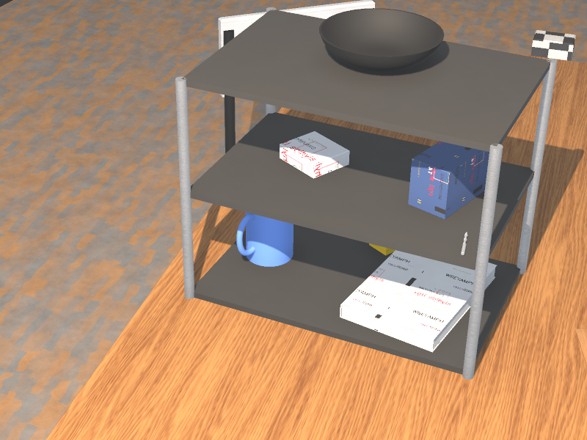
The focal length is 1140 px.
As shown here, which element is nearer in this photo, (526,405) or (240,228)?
(526,405)

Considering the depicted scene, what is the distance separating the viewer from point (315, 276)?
186.7 centimetres

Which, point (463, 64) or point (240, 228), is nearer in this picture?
point (463, 64)

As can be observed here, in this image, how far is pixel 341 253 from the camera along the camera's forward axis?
1927 mm

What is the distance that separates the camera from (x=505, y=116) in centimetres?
154.3

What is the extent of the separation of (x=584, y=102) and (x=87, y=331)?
1486mm

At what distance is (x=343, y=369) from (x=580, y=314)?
408 millimetres

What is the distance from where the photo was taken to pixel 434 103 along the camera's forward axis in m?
1.574

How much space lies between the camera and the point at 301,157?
177.3 cm

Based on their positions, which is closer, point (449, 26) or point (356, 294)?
point (356, 294)

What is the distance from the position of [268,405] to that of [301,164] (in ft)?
1.283

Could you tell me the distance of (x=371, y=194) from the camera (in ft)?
5.669

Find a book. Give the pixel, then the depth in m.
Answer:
(413,298), 1.777 m

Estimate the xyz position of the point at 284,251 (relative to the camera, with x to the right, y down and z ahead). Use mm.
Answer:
(-15, 53, 1884)

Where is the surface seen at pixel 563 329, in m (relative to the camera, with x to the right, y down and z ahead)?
(0.422, 0.171, 1.773)

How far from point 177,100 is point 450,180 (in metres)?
0.409

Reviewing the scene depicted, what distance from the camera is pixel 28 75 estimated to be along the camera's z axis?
14.933 ft

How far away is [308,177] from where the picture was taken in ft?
5.804
